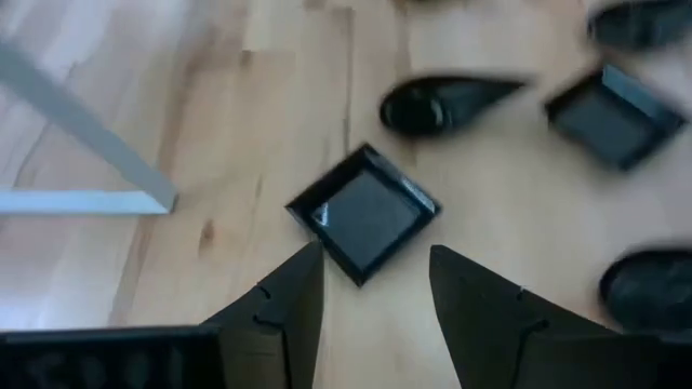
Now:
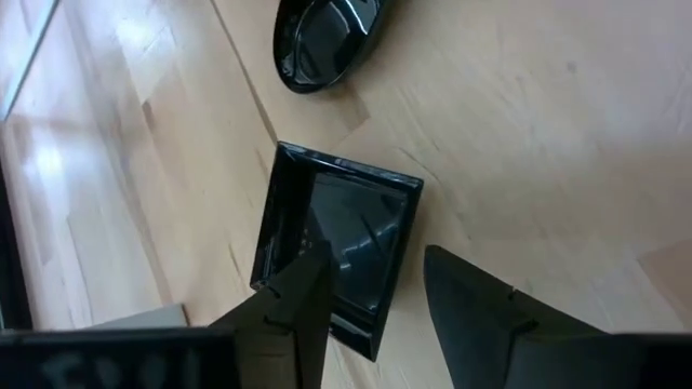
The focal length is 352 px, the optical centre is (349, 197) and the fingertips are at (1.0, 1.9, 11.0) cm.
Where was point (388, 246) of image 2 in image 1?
[397, 234]
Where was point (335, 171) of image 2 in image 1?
[381, 176]
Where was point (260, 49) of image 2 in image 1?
[369, 88]
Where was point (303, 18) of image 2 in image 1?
[421, 92]
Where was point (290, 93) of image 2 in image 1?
[379, 122]
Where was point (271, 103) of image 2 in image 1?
[359, 121]
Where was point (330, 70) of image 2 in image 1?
[412, 128]
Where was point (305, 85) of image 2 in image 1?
[391, 125]
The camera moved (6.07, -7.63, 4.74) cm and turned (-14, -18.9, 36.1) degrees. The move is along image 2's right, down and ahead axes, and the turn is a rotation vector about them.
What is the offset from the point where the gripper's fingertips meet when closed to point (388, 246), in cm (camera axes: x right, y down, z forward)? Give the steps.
Same point in image 1: (397, 234)
Lens distortion: small
Corrected for the turn = (397, 234) rotated by (14, 18.9, -36.1) degrees = (506, 73)
Disparity in y = 73 - 246 = -173 px
Pixels from centre = 73 - 197 = -124 px
Depth = (focal length * move down - pixels from centre * move ahead) / disparity = (352 * (-7.63) - (-124) * 4.74) / (-173) = (-2685.76 - (-587.76)) / (-173) = -2098 / (-173) = 12.1 cm
Right of the camera = (x - centre x) * depth / focal length = (388 - 349) * 12.1 / 352 = 1.3 cm
Down from the camera = (y - centre y) * depth / focal length = (246 - 197) * 12.1 / 352 = 1.7 cm
Offset = (right, down, depth) - fingertips = (1.3, 1.7, 12.1) - (1.0, 1.9, 11.0) = (0.3, -0.2, 1.1) cm
Would the fingertips close on that exact spot? maybe
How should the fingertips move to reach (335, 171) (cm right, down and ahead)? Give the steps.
Same point in image 1: (381, 176)
Lens distortion: small
Corrected for the turn = (381, 176) rotated by (14, 18.9, -36.1) degrees = (453, 30)
Disparity in y = 30 - 171 = -141 px
Pixels from centre = 30 - 197 = -167 px
Depth = (focal length * move down - pixels from centre * move ahead) / disparity = (352 * (-7.63) - (-167) * 4.74) / (-141) = (-2685.76 - (-791.58)) / (-141) = -1894.18 / (-141) = 13.4 cm
Right of the camera = (x - centre x) * depth / focal length = (335 - 349) * 13.4 / 352 = -0.5 cm
Down from the camera = (y - centre y) * depth / focal length = (171 - 197) * 13.4 / 352 = -1.0 cm
Offset = (right, down, depth) - fingertips = (-0.5, -1.0, 13.4) - (1.0, 1.9, 11.0) = (-1.5, -2.9, 2.4) cm
Would the fingertips close on that exact spot? no
